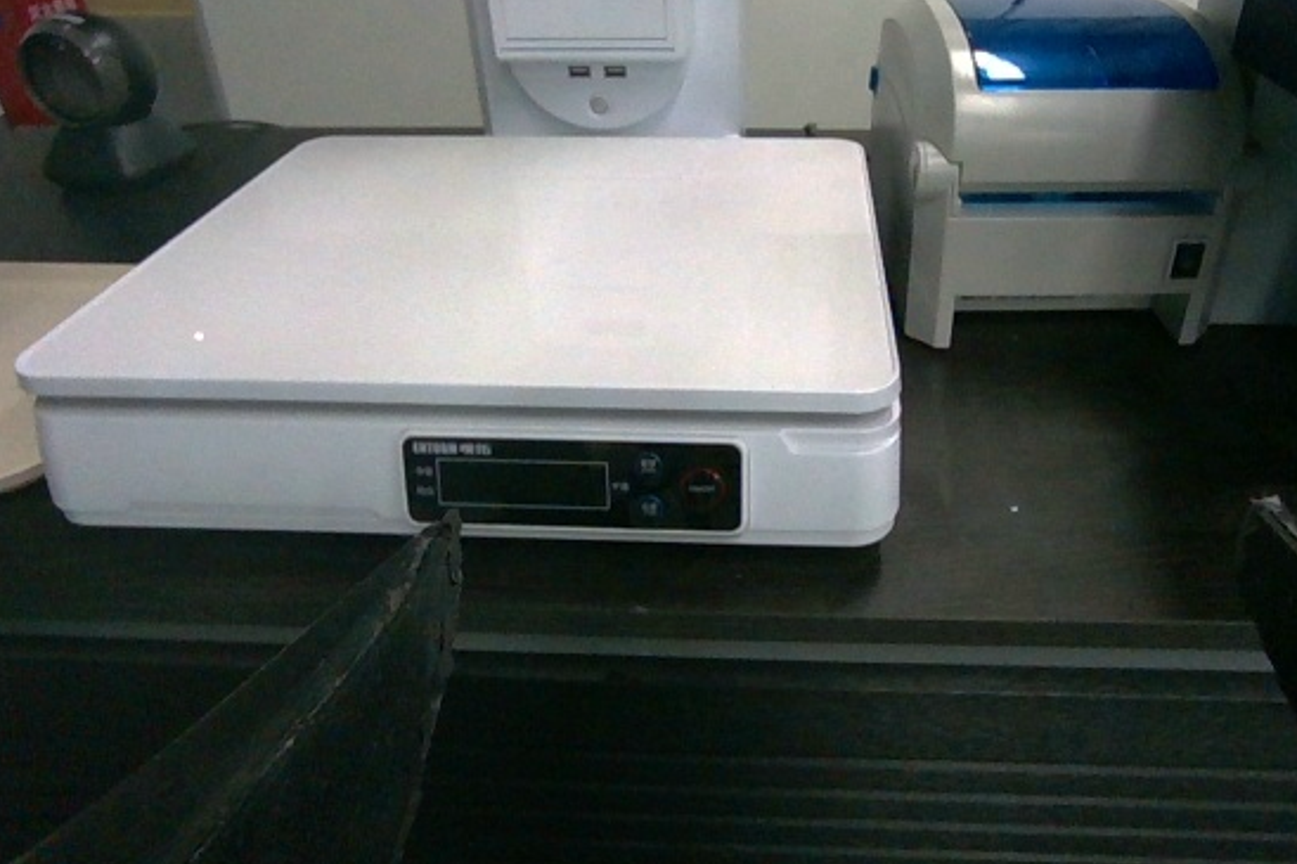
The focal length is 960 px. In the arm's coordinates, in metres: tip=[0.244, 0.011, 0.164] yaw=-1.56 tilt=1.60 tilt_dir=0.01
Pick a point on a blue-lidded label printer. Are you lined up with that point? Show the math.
Blue-lidded label printer: pixel (1078, 159)
Where the gripper would land, going straight down: below the image
Error right in the image ≈ 0.149 m
Error up in the image ≈ 0.396 m
Image right, in the arm's axes = (cos(yaw), sin(yaw)) = (cos(-1.56), sin(-1.56)) = (0.011, -1.000)
Image up, in the arm's axes = (-sin(yaw), cos(yaw)) = (1.000, 0.011)
Move = error right * image right + error up * image up = 0.149 * (0.011, -1.000) + 0.396 * (1.000, 0.011) = (0.398, -0.145) m
Target = tip + move = (0.244, 0.011) + (0.398, -0.145) = (0.642, -0.134) m
Length of the move = sqrt(0.398^2 + (-0.145)^2) = 0.424 m
Lined up (within 0.02 m)? 0.424 >= 0.02, so no
